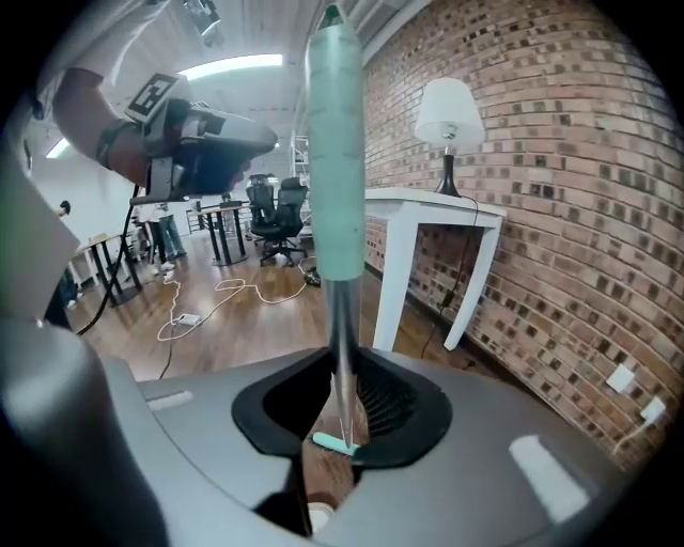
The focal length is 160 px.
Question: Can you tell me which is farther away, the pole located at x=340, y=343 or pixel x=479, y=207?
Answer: I'd go with pixel x=479, y=207.

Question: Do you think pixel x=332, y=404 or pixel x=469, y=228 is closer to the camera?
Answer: Pixel x=332, y=404.

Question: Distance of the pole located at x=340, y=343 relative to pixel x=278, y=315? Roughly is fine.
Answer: Roughly 112 centimeters.

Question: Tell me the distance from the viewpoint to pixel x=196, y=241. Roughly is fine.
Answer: Looks like 332 centimeters.

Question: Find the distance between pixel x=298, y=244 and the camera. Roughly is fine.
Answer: 284 centimeters.

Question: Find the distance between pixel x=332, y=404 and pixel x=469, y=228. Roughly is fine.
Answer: Around 104 centimeters, point to point.

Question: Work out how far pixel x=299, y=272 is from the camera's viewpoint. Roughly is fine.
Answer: Estimated at 175 centimeters.

